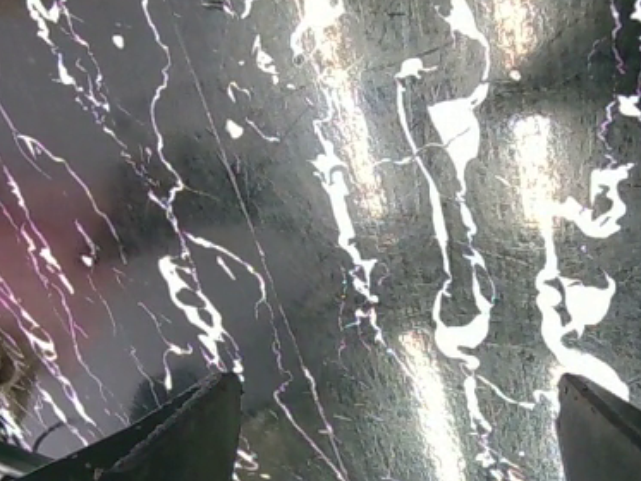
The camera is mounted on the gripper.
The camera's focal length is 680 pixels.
Is pixel (9, 320) nearer to the point the photo was taken from than pixel (102, 122)? Format: JSON

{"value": false}

Who's closer to the camera, pixel (420, 330) or pixel (97, 184)? Format: JSON

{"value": "pixel (420, 330)"}

Give me the range from the camera to pixel (140, 172). (in cm) Format: JSON

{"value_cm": 26.9}

Tell me the distance from the viewpoint to pixel (146, 370). (in cm) Format: JSON

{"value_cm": 36.0}

Compute the depth of pixel (255, 69) in camera coordinates. (in cm) Format: JSON

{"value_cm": 21.1}

